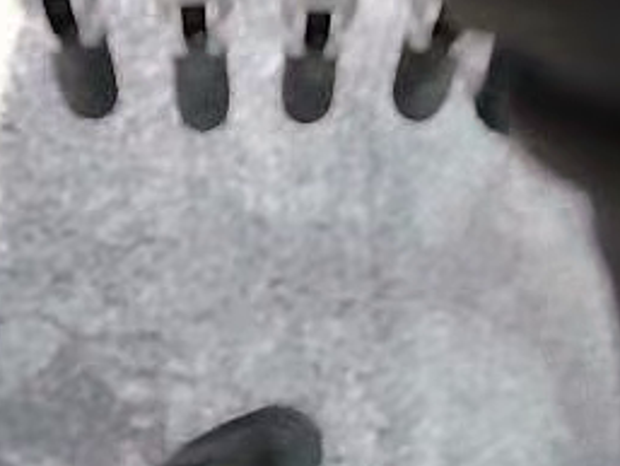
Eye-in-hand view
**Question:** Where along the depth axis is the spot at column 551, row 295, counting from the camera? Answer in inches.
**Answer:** About 25.6 inches from the camera.

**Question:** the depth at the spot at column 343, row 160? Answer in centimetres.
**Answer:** The depth is 64.6 centimetres.

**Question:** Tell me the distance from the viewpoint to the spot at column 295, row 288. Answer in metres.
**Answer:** About 0.612 metres from the camera.

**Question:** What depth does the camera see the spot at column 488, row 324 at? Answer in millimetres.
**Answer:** That's 634 millimetres.

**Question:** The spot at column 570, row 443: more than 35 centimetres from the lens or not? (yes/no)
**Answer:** Yes

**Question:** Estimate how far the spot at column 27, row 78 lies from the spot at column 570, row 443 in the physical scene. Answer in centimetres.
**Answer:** Somewhere around 54.6 centimetres.

